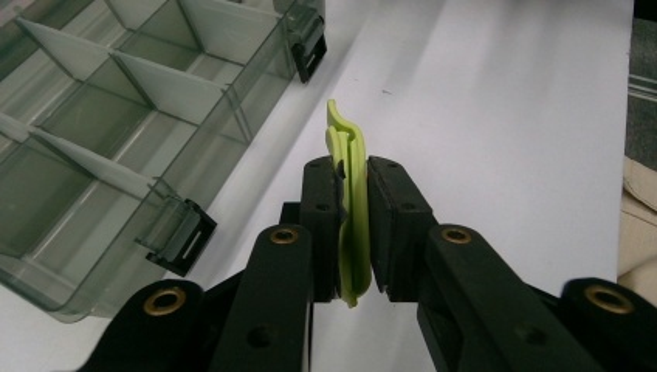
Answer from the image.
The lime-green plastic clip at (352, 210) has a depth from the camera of 9.8cm.
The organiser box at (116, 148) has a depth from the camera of 17.5cm.
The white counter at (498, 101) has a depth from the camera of 18.2cm.
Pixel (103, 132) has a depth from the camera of 16.4cm.
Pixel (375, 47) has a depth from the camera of 20.5cm.
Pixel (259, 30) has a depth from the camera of 17.2cm.
